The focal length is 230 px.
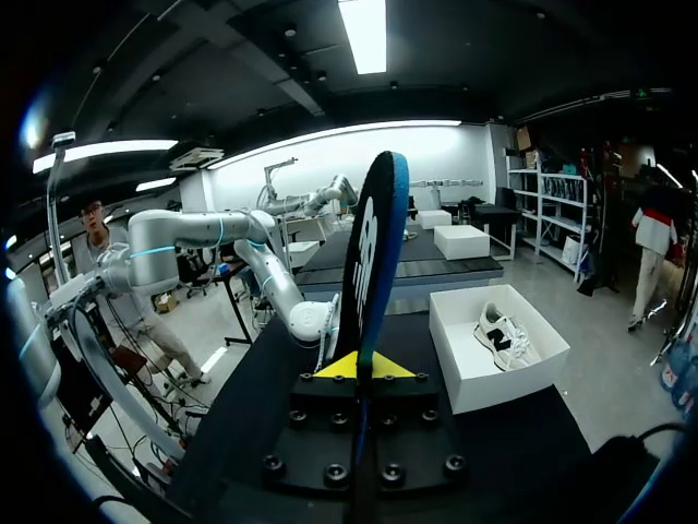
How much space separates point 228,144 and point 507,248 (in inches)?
247.19

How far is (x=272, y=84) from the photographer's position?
8.979 feet

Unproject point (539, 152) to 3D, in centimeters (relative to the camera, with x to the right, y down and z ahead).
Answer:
(275.3, -184.3, 250.0)

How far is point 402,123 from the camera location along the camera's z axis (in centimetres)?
385.9

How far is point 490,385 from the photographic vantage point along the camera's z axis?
387 mm

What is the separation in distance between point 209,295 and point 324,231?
8.102 feet

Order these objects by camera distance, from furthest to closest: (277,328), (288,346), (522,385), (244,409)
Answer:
(277,328) → (288,346) → (244,409) → (522,385)

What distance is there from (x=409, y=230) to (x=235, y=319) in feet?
7.605

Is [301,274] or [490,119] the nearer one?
[301,274]

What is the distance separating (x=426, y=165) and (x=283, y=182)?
3.028m

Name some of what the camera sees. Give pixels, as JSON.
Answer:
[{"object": "insole", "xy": [372, 263]}]

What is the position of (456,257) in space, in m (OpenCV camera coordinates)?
(0.580, -0.074, 1.386)

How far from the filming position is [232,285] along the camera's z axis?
3.550 metres

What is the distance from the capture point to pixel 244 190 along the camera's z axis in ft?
15.027

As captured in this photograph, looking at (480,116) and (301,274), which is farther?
(480,116)

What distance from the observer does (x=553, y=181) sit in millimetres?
2415

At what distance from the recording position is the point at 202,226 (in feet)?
1.503

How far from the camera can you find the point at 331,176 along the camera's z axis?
4.365 meters
